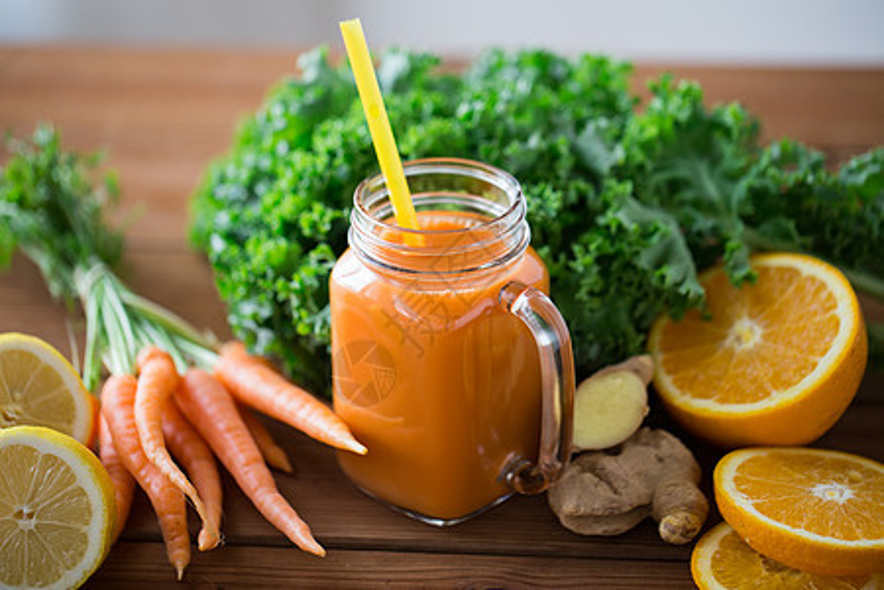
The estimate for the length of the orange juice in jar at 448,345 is thirteen centimetres.
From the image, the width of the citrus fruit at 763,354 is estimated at eight centimetres.
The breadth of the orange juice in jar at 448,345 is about eight centimetres.
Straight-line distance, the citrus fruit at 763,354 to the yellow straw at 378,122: eighteen centimetres.
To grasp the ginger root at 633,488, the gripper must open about three centimetres.
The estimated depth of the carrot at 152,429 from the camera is fifty-six centimetres.
